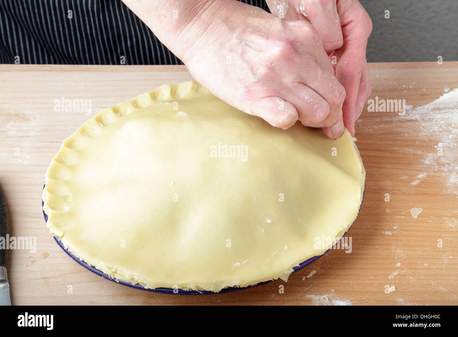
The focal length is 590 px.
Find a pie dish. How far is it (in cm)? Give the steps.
Location: (198, 193)
Edge pixels: (45, 189), (361, 196)
Apparent size = sqrt((361 - 45)^2 + (196 - 189)^2) = 316 px
Actual size ≈ 27.0 cm
Distance from the camera = focal length * actual size / apparent size = 590 * 27.0 / 316 = 50.4 cm
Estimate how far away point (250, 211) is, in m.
0.490
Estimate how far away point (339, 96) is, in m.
0.524
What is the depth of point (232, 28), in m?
0.512
